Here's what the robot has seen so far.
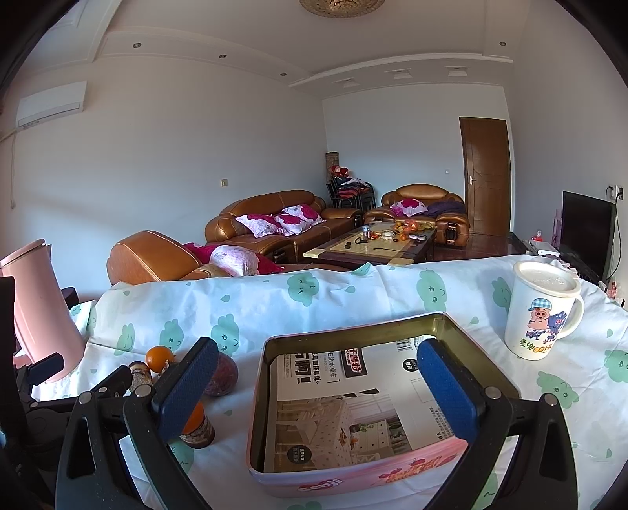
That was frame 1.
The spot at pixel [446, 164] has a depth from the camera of 3.51 meters.
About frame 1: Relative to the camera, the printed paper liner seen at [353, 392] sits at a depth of 0.21 meters.
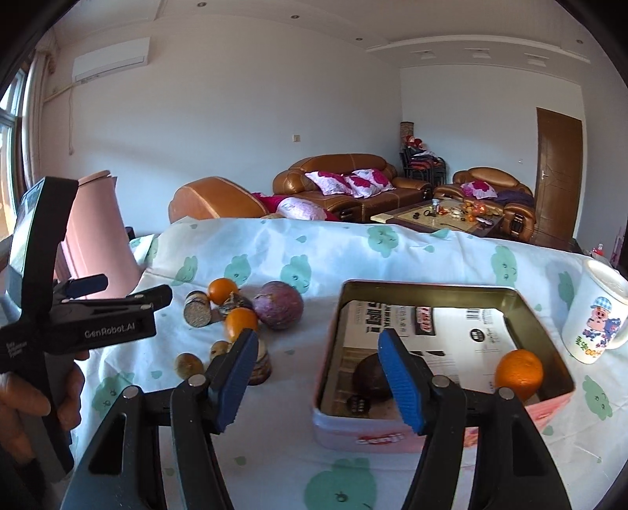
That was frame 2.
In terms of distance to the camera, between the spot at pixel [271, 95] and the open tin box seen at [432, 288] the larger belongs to the spot at pixel [271, 95].
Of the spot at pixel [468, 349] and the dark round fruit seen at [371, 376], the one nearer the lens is the dark round fruit seen at [371, 376].
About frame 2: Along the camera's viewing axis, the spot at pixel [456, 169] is 3.50 meters out.
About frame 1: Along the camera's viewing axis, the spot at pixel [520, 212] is 2.83 meters out.
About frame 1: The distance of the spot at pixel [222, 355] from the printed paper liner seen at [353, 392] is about 0.14 meters.
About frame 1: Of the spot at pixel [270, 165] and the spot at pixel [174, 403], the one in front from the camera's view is the spot at pixel [174, 403].
